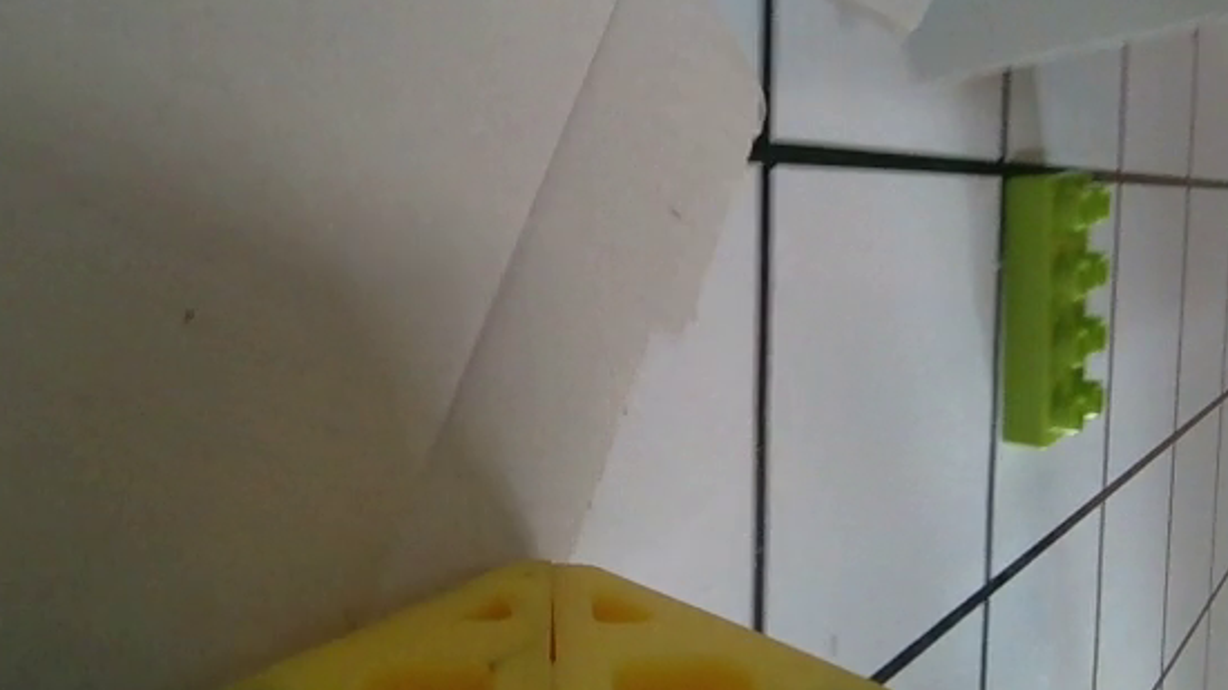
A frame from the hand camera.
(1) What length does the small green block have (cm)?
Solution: 6.3 centimetres
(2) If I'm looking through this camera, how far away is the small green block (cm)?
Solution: 20.1 centimetres
